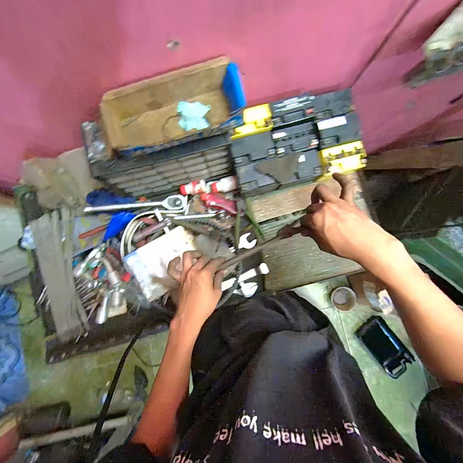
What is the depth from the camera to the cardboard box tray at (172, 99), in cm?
42.6
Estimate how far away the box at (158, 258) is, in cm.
54.3
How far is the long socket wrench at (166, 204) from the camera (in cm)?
59.6
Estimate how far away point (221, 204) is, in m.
0.615
